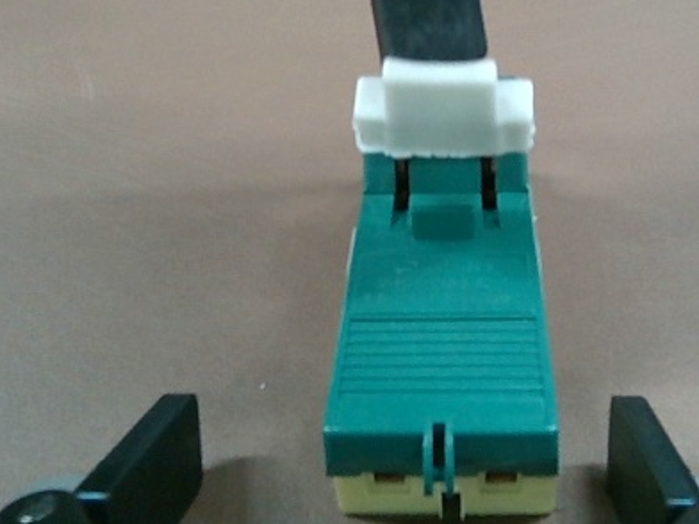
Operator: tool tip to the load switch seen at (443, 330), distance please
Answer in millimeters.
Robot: 40
